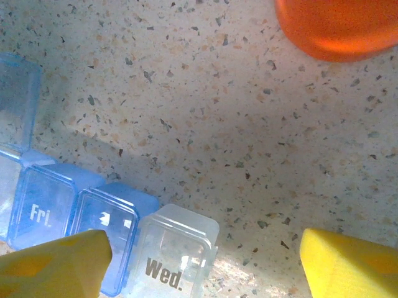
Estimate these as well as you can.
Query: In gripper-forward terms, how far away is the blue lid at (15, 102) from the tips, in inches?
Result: Looking down the gripper's axis, the fingertips are behind the blue lid at (15, 102) by 2 inches.
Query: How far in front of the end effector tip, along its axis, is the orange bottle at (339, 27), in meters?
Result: Along the gripper's pointing direction, the orange bottle at (339, 27) lies ahead of the fingertips by 0.02 meters.
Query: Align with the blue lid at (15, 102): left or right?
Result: Relative to the end effector, the blue lid at (15, 102) falls on the left.
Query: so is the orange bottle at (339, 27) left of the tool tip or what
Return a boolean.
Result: false
